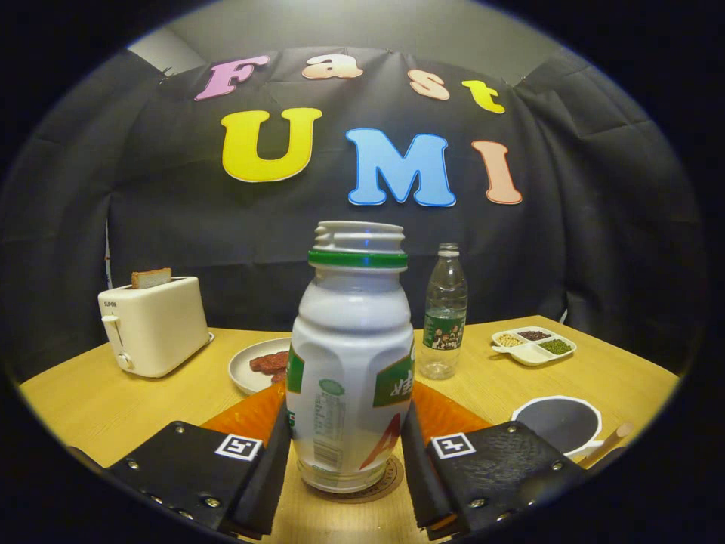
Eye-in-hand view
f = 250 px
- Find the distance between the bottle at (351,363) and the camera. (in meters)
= 0.078
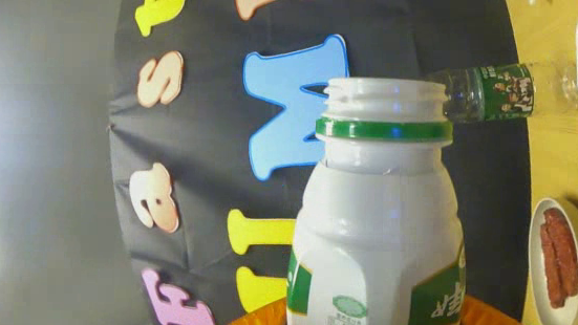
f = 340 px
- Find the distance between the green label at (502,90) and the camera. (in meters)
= 0.274
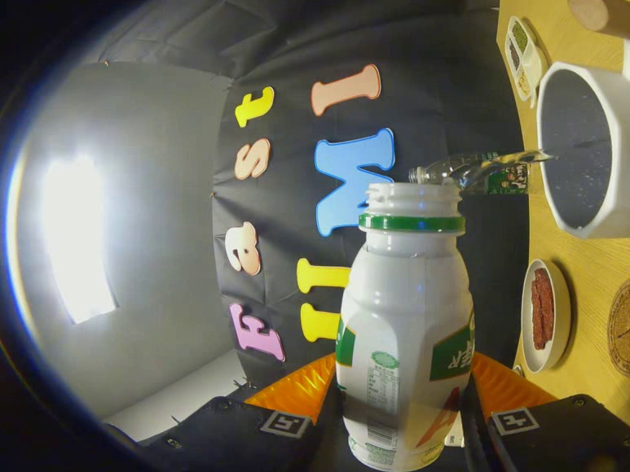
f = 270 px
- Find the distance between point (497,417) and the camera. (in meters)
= 0.047
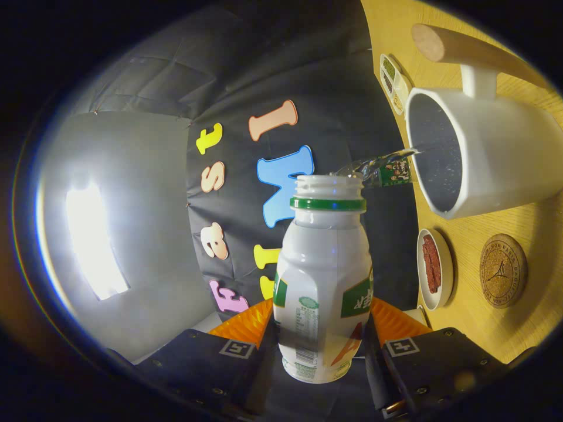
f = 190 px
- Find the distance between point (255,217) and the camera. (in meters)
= 0.901
